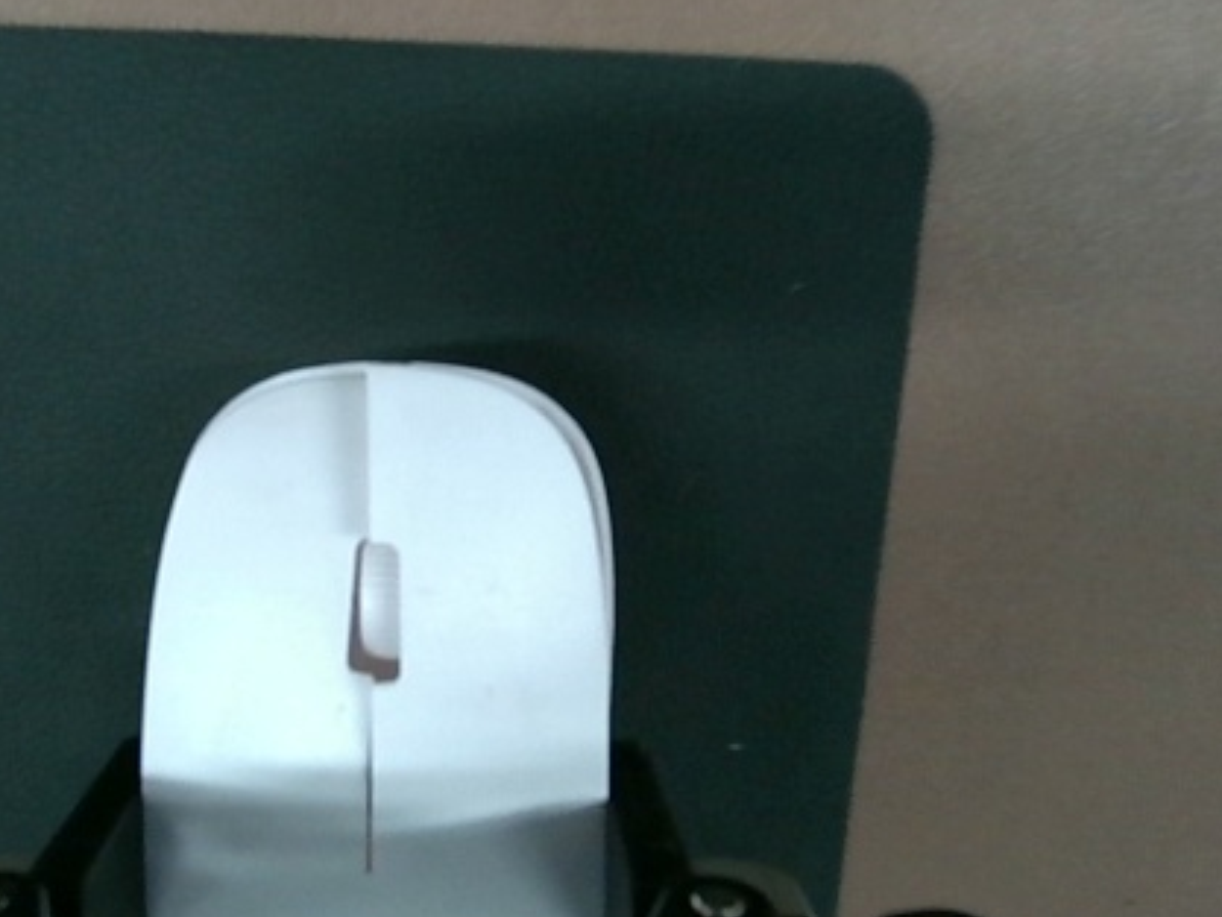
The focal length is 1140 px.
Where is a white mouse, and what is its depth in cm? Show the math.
Position in the image: (379, 672)
Opposite edges: (145, 729), (608, 729)
Size in the image = 608 − 145 = 463 px
Actual size ≈ 5.6 cm
Distance = focal length × actual size / size in the image = 1140 × 5.6 / 463 = 13.8 cm
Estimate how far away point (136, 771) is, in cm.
14.6
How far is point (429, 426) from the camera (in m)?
0.14
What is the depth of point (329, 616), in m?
0.14
